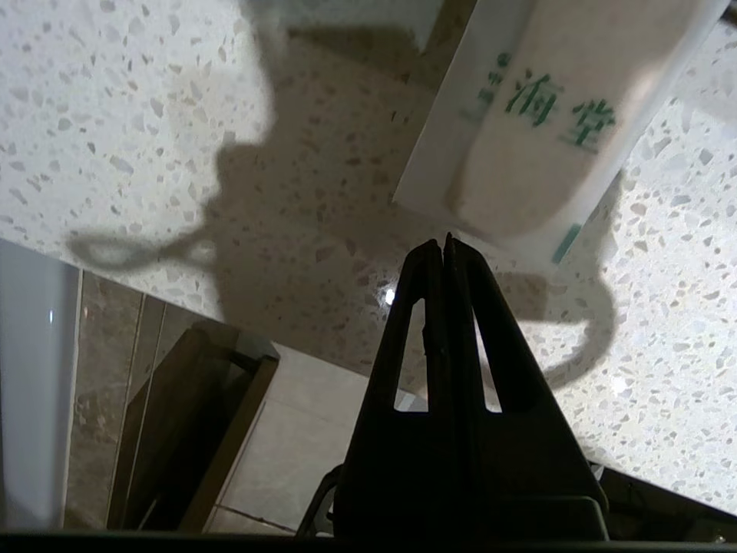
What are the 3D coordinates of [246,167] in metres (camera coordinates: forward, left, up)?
(0.151, 0.036, 0.032)

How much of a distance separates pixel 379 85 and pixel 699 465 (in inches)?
7.22

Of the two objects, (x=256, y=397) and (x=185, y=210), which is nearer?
(x=185, y=210)

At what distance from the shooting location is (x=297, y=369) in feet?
4.41

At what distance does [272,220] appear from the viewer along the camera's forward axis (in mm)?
159

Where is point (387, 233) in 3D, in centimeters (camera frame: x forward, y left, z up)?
(15.5, -0.6, 1.3)

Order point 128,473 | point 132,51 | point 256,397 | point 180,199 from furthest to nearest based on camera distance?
point 256,397, point 128,473, point 180,199, point 132,51

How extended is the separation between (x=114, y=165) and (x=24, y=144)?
2.7cm

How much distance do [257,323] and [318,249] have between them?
4.0cm

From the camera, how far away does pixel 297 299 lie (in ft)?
0.56

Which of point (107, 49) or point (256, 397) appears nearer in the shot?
point (107, 49)

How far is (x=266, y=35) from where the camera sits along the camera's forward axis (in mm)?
132

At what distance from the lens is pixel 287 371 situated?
1357mm

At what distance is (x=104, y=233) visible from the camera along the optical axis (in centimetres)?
17.0

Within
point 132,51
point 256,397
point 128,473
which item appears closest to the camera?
point 132,51

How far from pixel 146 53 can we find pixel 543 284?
13.2 cm

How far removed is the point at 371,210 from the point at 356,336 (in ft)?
0.16

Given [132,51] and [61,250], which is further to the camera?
[61,250]

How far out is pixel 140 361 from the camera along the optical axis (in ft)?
1.88

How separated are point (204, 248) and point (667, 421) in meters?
0.17

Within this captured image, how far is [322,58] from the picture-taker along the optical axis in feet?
0.43

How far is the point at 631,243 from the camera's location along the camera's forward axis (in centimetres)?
14.4

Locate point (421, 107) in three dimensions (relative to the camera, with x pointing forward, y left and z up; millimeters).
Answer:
(134, -14, 45)
